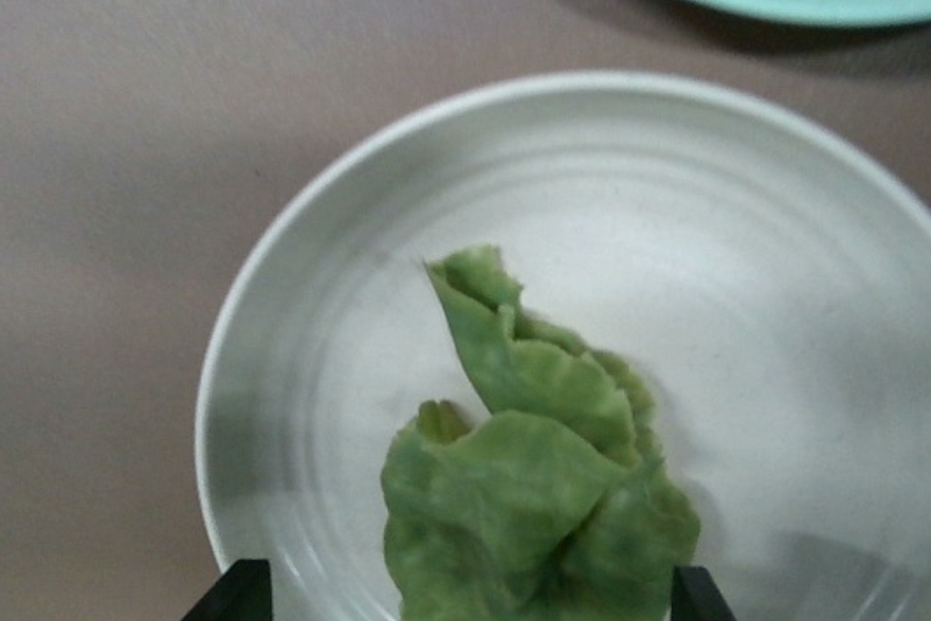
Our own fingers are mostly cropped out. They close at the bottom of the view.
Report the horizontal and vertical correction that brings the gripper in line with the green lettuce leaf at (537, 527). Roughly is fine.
Right 15 mm, then up 21 mm
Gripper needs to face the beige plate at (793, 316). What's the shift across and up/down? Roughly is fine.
Right 78 mm, then up 68 mm
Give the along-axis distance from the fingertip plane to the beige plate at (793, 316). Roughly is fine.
6 mm
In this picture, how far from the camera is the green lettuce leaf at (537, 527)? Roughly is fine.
154 mm
